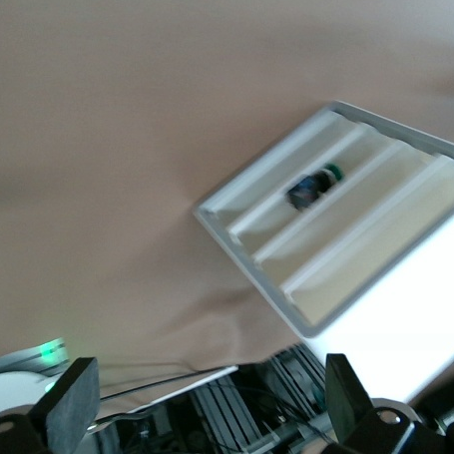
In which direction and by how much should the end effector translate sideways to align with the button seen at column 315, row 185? The sideways correction needed to align the end effector with the button seen at column 315, row 185 is 11.5 cm right.
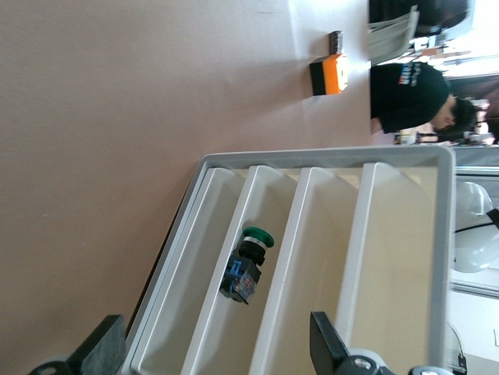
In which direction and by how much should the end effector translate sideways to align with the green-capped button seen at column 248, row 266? The sideways correction needed to align the end effector with the green-capped button seen at column 248, row 266 is 2.0 cm right.
